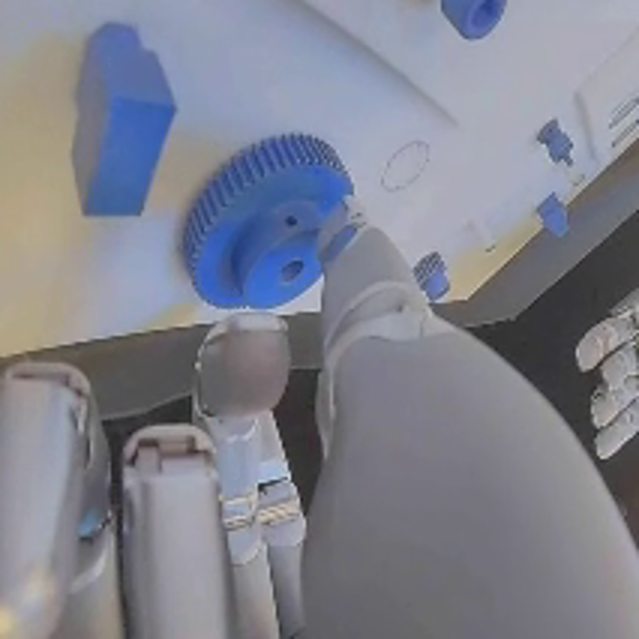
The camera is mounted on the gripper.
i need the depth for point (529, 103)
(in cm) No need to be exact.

about 17cm

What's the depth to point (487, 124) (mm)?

about 169mm

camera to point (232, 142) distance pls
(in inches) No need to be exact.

about 4in

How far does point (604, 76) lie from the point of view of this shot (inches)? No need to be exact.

about 7in

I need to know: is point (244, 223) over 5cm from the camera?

yes

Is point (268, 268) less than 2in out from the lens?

no

